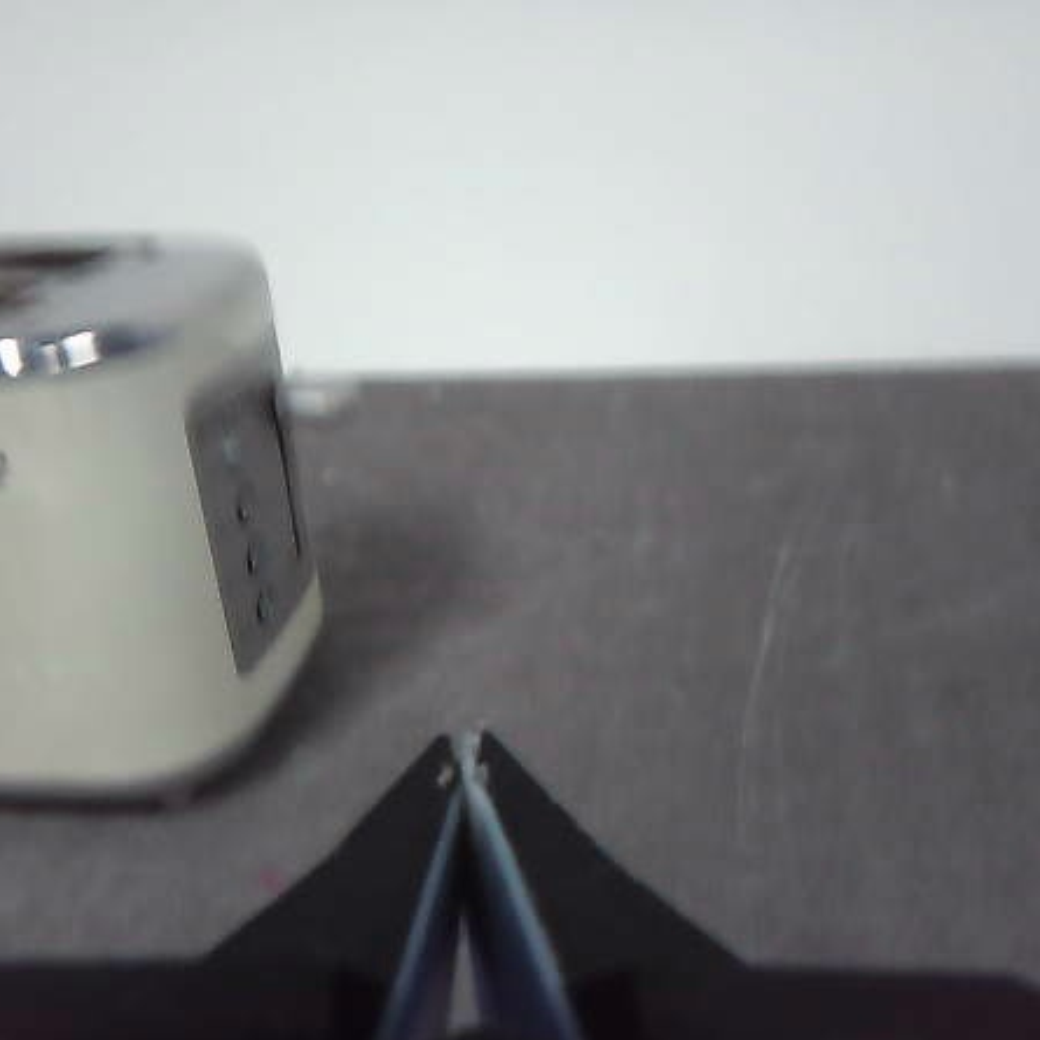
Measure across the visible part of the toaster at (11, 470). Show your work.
Real size ≈ 20.4 cm
Edges: (11, 246), (11, 791)
Size in the image = 791 - 246 = 545 px
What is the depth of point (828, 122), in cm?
68.4
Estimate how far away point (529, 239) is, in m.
0.753
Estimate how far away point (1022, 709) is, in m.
0.403
